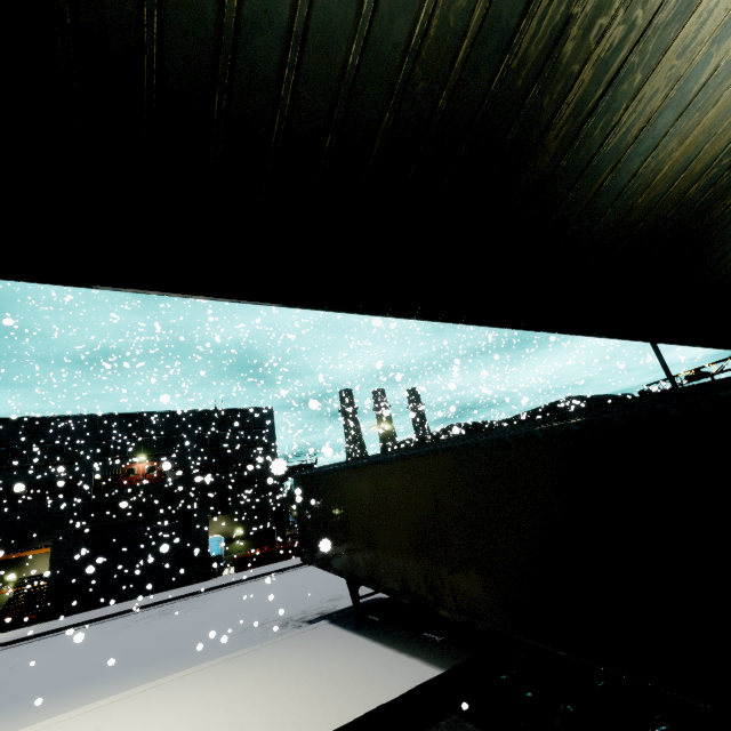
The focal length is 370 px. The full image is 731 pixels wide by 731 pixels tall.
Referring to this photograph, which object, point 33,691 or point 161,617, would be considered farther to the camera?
point 161,617

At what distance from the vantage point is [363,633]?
28.5ft

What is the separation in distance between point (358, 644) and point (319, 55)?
10.0 meters

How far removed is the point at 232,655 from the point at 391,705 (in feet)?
17.5

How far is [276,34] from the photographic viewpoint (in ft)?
8.98

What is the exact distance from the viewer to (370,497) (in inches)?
327

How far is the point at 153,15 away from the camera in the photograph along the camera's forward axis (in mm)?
2453

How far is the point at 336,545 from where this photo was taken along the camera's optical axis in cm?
980

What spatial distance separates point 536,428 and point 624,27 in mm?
4300

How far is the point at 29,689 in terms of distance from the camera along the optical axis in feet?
34.5

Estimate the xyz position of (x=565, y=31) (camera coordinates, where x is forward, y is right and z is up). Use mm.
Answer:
(3424, 1878, 3130)

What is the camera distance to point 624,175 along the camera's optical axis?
494 cm

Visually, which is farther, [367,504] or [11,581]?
[11,581]

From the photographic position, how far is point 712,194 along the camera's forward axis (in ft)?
19.4

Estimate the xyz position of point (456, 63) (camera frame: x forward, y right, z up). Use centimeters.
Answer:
(329, 82, 272)

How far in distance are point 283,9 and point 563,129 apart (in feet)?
10.5

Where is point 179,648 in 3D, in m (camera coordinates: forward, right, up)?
(11.55, -5.87, -8.94)

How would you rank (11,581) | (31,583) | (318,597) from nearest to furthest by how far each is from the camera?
(318,597) < (31,583) < (11,581)

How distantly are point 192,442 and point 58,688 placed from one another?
1070 inches

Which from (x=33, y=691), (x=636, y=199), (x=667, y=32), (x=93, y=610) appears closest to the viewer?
(x=667, y=32)

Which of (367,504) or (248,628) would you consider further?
(248,628)

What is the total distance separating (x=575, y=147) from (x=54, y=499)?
1570 inches

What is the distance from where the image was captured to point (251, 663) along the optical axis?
325 inches
